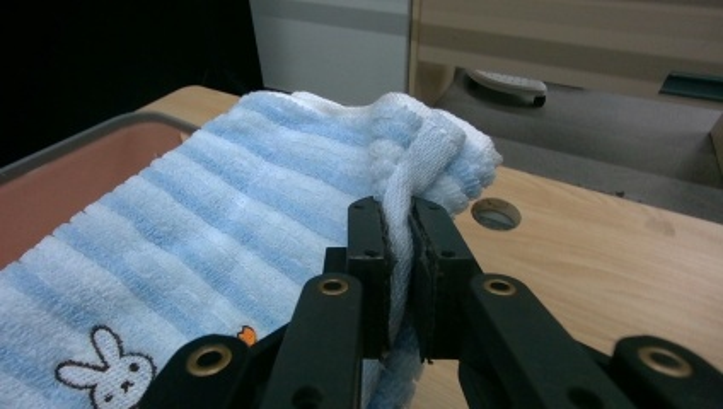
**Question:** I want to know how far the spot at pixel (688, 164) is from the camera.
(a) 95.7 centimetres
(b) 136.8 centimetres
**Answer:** (b)

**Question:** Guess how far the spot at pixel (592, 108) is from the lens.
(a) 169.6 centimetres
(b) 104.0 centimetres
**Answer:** (a)

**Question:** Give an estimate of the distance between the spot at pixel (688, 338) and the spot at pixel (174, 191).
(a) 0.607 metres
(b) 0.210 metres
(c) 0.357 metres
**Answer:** (c)

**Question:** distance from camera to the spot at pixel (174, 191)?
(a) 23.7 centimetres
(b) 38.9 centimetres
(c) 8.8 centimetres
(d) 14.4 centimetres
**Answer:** (d)

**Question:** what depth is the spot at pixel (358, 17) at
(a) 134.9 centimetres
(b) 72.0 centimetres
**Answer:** (a)

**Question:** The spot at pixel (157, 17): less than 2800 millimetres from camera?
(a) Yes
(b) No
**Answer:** (a)

